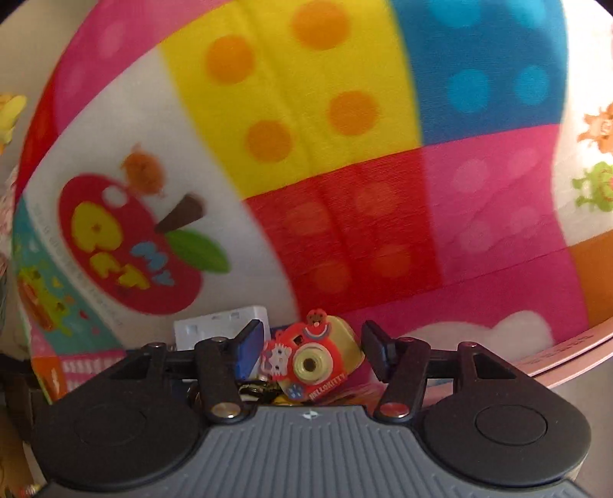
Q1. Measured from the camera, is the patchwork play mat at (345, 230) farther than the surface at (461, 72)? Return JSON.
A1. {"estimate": true}

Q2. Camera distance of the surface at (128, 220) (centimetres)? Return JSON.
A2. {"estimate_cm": 15.0}

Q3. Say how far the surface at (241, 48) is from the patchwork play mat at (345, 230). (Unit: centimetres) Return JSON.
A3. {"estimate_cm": 10.1}

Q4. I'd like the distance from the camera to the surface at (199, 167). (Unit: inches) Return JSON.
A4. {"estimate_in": 5.1}

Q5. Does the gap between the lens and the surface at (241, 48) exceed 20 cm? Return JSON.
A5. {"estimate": false}

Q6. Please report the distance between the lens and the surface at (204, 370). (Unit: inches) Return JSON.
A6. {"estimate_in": 2.9}

